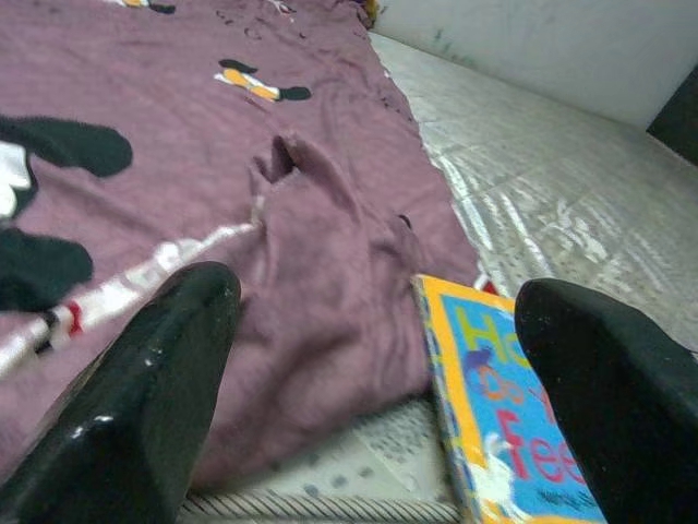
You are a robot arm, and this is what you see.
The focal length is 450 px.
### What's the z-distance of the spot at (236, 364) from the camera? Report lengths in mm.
Estimated at 182mm.

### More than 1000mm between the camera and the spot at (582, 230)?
Nope.

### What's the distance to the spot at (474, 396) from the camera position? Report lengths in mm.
The camera is 287mm from the spot at (474, 396).

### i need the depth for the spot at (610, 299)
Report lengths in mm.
I'd estimate 82mm.

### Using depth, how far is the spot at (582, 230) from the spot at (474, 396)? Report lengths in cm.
The distance is about 46.3cm.

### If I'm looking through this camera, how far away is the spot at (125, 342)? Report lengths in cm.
I'd say 6.5cm.

